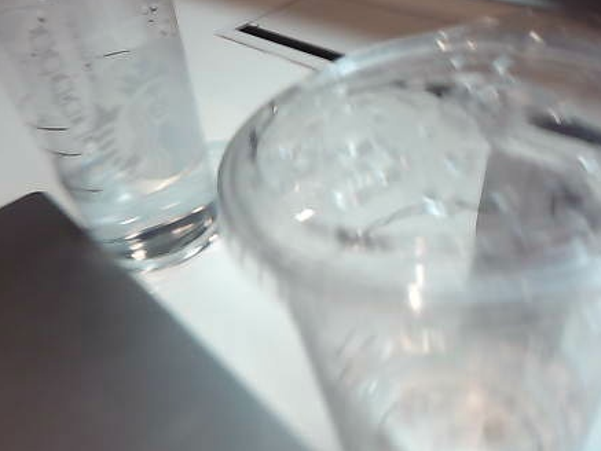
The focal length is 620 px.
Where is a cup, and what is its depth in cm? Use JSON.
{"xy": [76, 29], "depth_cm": 23.1}
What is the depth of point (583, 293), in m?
0.25
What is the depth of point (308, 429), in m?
0.22
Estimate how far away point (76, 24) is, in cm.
23.0
